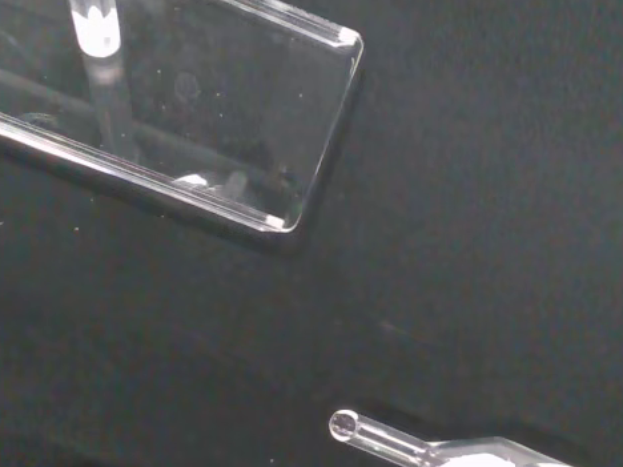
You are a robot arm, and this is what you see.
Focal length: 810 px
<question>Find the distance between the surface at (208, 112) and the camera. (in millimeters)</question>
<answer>333 mm.</answer>
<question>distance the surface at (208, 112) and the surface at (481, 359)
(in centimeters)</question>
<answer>14.9 cm.</answer>
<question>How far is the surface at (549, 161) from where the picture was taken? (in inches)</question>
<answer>13.9 in.</answer>
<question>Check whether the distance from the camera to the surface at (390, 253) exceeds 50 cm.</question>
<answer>Nope.</answer>
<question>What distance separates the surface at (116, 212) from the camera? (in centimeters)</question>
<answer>31.7 cm.</answer>
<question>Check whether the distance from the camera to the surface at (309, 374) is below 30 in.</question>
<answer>Yep.</answer>
